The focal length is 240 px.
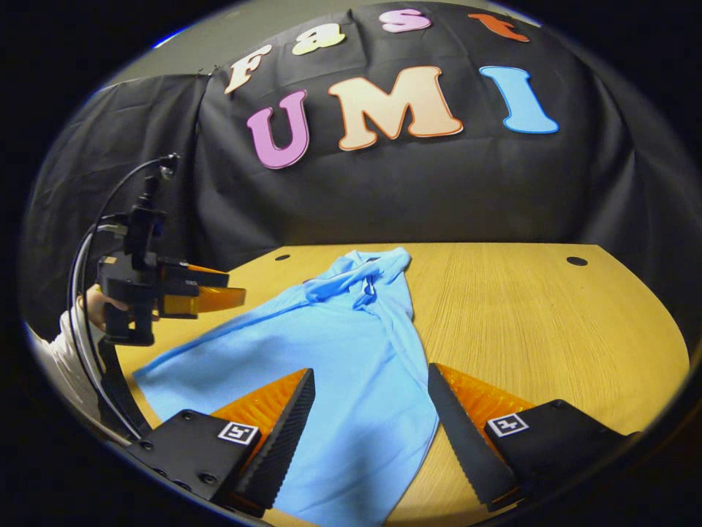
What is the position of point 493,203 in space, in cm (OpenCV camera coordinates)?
(37.1, -18.3, 51.9)

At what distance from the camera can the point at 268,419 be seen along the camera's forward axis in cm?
7.8

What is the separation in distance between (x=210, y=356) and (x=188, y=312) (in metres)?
0.12

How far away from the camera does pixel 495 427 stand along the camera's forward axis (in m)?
0.05

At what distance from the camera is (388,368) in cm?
22.7

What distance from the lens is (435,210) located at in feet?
1.97

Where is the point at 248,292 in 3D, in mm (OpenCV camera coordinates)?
(-229, 71, 487)

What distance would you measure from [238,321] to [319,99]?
29.27 inches

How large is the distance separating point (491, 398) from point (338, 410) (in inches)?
6.05

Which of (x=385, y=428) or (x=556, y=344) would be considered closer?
(x=385, y=428)

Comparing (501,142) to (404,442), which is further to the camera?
(501,142)

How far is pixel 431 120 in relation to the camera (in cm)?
49.3

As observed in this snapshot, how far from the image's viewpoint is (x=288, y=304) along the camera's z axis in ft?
1.29

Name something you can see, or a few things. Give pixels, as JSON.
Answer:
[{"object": "white sleeve", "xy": [58, 352]}]

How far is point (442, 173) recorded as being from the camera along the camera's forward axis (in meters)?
0.55

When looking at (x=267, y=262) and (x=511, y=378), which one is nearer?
(x=511, y=378)

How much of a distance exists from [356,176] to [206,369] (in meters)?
0.64

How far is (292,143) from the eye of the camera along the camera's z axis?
661 mm
